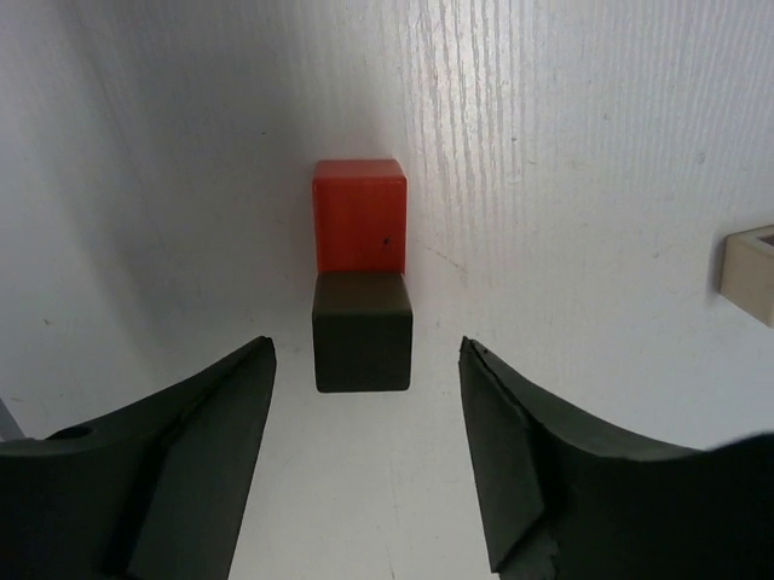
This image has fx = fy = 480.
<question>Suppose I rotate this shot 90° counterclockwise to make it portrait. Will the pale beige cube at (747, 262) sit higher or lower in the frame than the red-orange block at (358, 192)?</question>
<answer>higher</answer>
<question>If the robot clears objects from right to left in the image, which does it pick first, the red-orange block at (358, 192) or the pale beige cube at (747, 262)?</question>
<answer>the pale beige cube</answer>
